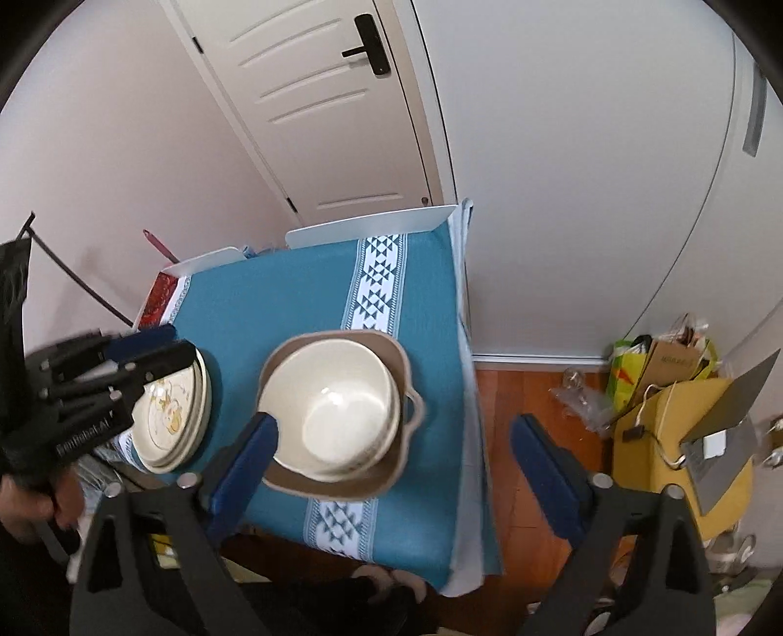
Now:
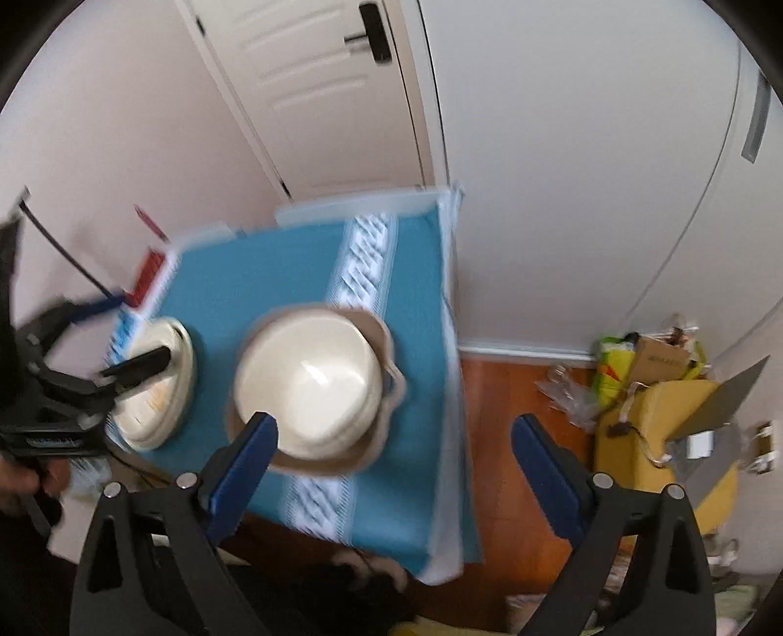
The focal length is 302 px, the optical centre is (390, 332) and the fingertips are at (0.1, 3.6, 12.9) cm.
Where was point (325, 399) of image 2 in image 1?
[345, 424]
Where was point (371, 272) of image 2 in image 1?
[385, 292]
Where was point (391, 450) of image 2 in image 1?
[411, 470]
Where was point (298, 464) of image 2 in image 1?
[321, 488]
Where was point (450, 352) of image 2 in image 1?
[467, 369]
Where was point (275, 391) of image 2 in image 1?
[293, 416]
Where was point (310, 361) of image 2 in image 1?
[328, 386]
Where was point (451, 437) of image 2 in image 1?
[471, 452]
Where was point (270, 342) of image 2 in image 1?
[287, 368]
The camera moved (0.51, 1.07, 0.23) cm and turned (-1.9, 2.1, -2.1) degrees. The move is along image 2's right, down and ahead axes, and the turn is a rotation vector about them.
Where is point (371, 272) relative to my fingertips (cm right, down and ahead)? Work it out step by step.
In image 1: (385, 292)
Lens distortion: small
Corrected for the turn = (385, 292) rotated by (1.9, -2.1, 2.1) degrees = (376, 281)
Disparity in y = 281 − 272 = 9 px, too small to triangulate
Depth ≈ 35.7 cm
Right of the camera ≈ -2.3 cm
Down from the camera ≈ -7.3 cm
Offset = (right, down, depth) − fingertips = (-2.3, -7.3, 35.7) − (0.1, 3.6, 12.9) = (-2.4, -10.9, 22.8) cm
Would closing now pinch that exact spot? no
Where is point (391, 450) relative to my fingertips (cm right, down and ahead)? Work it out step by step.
In image 1: (411, 470)
Lens distortion: small
Corrected for the turn = (411, 470) rotated by (1.9, -2.1, 2.1) degrees = (395, 458)
Disparity in y = 458 − 450 = 8 px, too small to triangulate
Depth ≈ 25.3 cm
Right of the camera ≈ 0.1 cm
Down from the camera ≈ 10.4 cm
Offset = (right, down, depth) − fingertips = (0.1, 10.4, 25.3) − (0.1, 3.6, 12.9) = (0.0, 6.8, 12.4) cm
Would closing now pinch that exact spot? no
